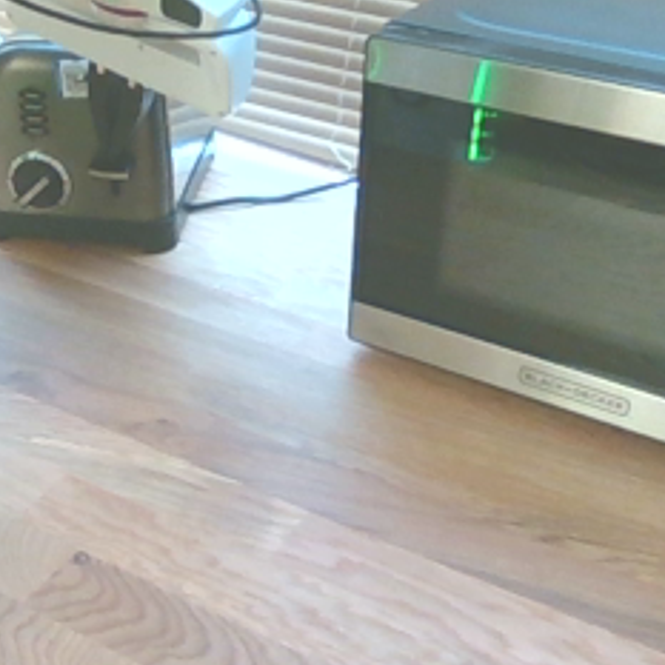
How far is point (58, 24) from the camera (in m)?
0.837
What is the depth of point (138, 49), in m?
0.814
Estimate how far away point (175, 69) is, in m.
0.809
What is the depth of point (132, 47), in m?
0.815
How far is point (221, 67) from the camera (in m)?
0.779
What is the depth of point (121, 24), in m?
0.810
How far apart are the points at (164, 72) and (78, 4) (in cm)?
8.0
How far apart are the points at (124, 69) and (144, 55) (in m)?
0.027
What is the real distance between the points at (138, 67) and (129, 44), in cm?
1.8
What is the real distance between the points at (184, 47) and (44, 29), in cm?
12.3
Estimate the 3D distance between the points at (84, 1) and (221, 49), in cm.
11.9
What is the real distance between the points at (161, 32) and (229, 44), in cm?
5.9
